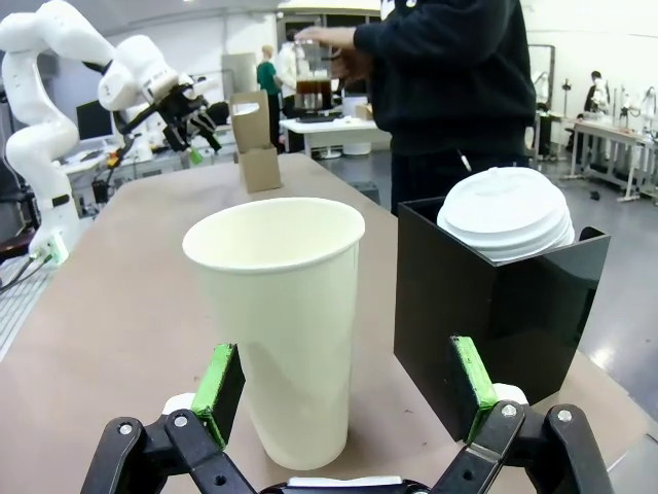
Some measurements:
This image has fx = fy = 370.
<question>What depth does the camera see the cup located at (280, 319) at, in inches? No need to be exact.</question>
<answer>6</answer>
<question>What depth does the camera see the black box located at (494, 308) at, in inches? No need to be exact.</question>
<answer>7</answer>
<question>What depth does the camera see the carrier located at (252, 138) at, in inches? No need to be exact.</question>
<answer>34</answer>
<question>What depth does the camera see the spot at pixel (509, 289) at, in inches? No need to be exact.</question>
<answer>7</answer>
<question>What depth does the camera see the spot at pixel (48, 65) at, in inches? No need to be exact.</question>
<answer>169</answer>
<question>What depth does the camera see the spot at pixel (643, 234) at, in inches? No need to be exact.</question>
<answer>102</answer>
